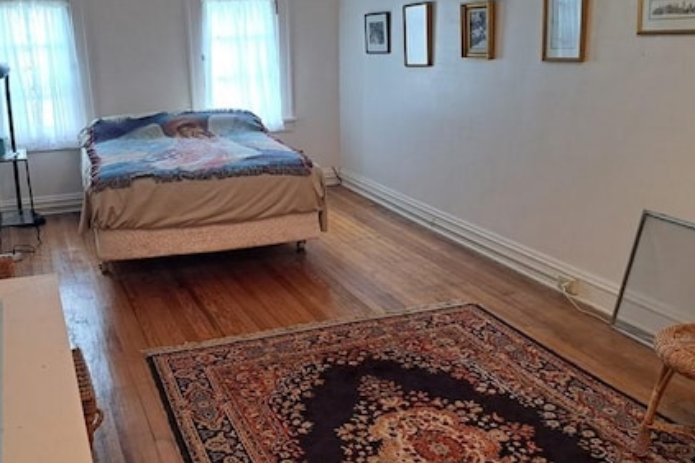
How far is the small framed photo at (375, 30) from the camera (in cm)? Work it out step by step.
Edges: (377, 11), (377, 54)
Actual size ≈ 34.4 cm
Apparent size = 54 − 11 = 43 px
Focal length ≈ 710 px
Distance = focal length × actual size ÷ apparent size = 710 × 34.4 ÷ 43 = 568.0 cm
